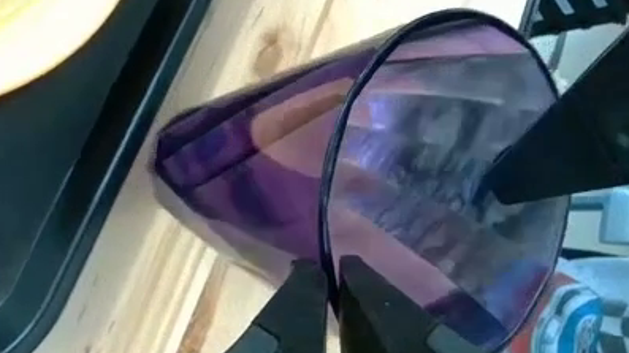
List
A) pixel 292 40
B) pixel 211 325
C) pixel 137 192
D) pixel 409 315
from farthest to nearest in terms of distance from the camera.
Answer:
1. pixel 292 40
2. pixel 211 325
3. pixel 137 192
4. pixel 409 315

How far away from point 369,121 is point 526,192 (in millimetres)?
52

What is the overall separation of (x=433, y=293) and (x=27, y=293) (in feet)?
0.633

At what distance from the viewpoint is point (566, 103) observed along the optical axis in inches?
5.61

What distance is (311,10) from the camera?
1.181ft

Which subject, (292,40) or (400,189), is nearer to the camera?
(400,189)

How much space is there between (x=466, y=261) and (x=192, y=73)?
0.207 metres

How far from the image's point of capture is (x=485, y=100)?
6.22 inches

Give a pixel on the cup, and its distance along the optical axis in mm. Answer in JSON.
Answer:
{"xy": [412, 190], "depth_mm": 160}

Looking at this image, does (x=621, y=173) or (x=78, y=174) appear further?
(x=78, y=174)

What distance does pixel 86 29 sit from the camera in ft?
0.741

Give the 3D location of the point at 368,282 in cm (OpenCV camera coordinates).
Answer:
(1.0, 1.9, 9.2)

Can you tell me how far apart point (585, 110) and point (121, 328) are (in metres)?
0.249

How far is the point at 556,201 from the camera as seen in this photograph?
0.167 metres

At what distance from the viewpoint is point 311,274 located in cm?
9.5

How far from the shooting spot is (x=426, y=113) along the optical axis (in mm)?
156

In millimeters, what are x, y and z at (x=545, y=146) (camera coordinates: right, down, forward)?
(66, -8, 150)

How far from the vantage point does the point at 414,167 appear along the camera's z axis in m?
0.160
